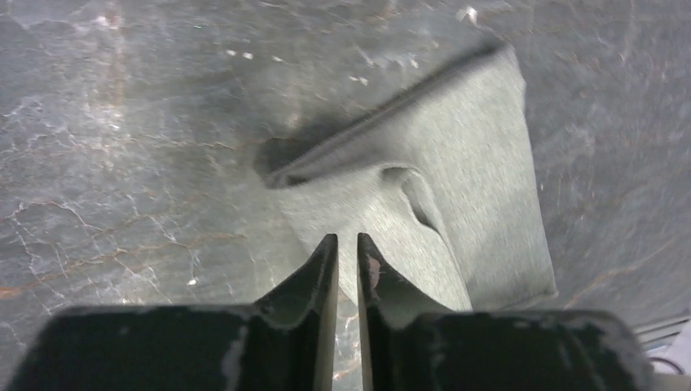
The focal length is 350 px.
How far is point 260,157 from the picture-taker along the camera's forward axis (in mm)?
188

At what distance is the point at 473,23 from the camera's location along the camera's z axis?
0.20m

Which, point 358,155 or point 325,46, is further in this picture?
point 358,155

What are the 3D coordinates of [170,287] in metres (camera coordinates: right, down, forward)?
(-0.105, 0.053, 0.203)

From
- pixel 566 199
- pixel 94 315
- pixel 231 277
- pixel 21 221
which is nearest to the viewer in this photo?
pixel 94 315

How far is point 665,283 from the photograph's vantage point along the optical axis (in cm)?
49.1

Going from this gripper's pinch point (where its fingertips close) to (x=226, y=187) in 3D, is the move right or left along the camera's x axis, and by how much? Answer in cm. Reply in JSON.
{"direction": "left", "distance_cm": 6.5}

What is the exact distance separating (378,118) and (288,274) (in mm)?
115

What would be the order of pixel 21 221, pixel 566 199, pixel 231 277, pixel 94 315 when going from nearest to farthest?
pixel 94 315
pixel 21 221
pixel 231 277
pixel 566 199

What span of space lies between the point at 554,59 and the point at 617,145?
0.13 metres

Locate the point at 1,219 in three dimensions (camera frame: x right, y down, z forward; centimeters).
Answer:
(-15.6, 1.0, 15.6)

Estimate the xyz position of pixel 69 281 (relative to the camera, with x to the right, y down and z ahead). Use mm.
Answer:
(-145, 44, 180)

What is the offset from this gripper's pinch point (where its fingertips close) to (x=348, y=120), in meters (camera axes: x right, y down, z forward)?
(0.000, -0.061, 0.048)

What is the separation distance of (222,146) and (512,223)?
0.763ft

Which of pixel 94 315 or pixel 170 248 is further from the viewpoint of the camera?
pixel 170 248

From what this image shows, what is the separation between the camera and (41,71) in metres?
0.14

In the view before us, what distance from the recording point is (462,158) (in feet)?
0.78

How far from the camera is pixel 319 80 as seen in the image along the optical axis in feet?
0.59

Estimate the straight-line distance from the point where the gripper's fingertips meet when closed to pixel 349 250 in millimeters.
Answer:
62

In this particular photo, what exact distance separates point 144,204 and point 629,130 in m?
0.37

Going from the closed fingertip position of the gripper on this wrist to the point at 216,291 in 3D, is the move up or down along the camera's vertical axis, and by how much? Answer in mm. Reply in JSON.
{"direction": "down", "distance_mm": 40}

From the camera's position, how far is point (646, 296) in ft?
1.60

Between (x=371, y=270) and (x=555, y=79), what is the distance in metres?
0.22

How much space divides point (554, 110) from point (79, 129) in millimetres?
286

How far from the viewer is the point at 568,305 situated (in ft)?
1.34

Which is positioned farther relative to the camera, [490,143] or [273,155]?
[490,143]

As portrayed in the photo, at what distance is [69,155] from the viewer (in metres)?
0.15
